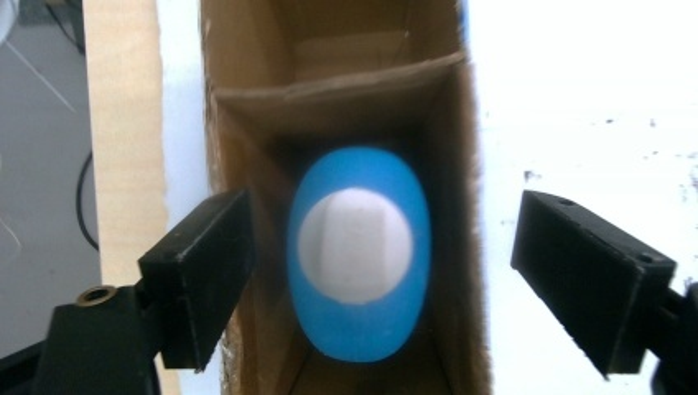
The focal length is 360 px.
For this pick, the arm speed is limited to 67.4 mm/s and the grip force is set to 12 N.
1. Any idea how far the cardboard divider at (330, 91) is from the spot at pixel (163, 18)? Tell me briefly.
Around 27.6 cm, point to point.
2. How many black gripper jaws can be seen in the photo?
Two
3. Estimate how far from the lens the spot at pixel (163, 18) is. Tell me briefly.
It's roughly 32.8 cm from the lens.
4. Verify: the spot at pixel (83, 234) has smaller depth from the camera than the spot at pixel (527, 328).
no
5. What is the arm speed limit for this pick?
67.4 mm/s
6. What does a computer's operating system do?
It manages the computer's hardware and lets other programs run.
7. Which one is deeper in the image, the spot at pixel (251, 69) or the cardboard divider at (330, 91)? Tell me briefly.
The spot at pixel (251, 69) sits farther back.
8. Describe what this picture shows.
A rounded blue object with a white circle on top sits in a compartment of a cardboard box, with black gripper jaws on either side.
